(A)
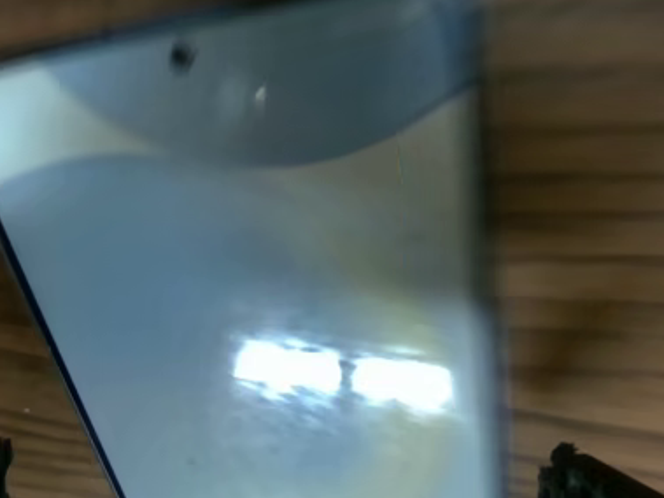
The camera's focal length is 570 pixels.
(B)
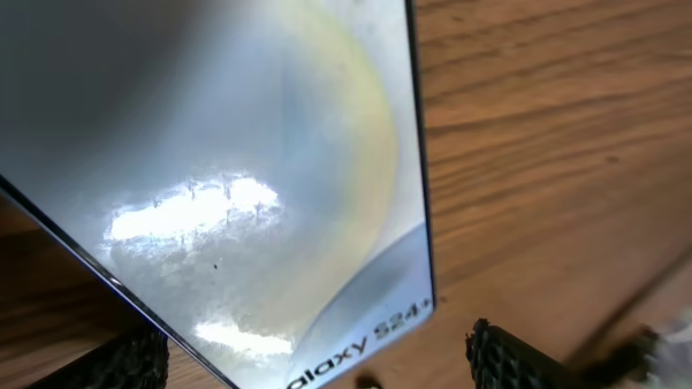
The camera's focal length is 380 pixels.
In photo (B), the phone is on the left.
